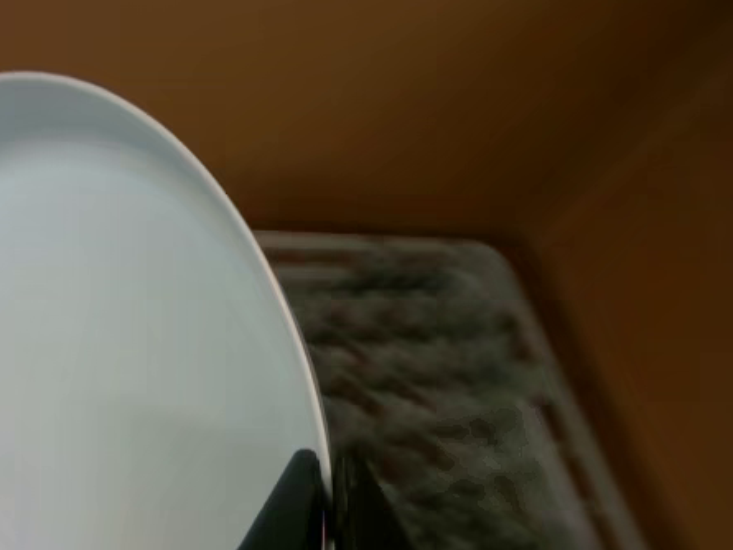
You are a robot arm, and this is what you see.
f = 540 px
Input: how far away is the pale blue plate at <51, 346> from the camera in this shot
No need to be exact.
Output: 14 centimetres.
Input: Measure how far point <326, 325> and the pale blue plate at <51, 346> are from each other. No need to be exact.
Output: They're about 39 centimetres apart.
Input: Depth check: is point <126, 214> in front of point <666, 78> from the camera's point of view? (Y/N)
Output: Y
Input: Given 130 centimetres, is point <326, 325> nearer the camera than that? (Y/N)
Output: Y
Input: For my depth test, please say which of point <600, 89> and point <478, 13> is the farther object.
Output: Point <600, 89>, I'd say.
